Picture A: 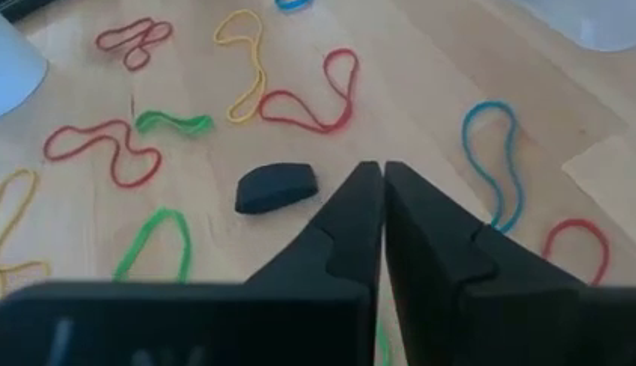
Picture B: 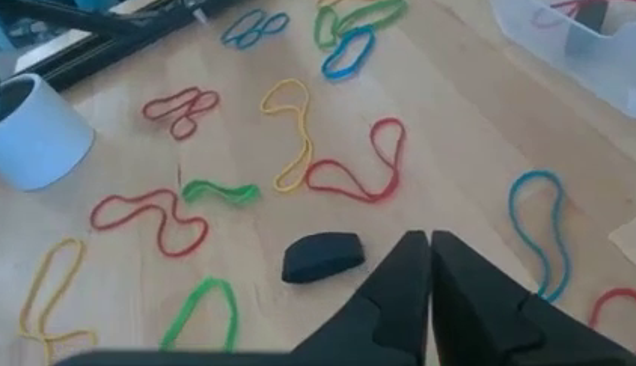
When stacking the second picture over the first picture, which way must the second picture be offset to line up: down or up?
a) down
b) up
b

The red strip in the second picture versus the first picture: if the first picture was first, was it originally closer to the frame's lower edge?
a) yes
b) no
b

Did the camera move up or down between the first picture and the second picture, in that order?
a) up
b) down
a

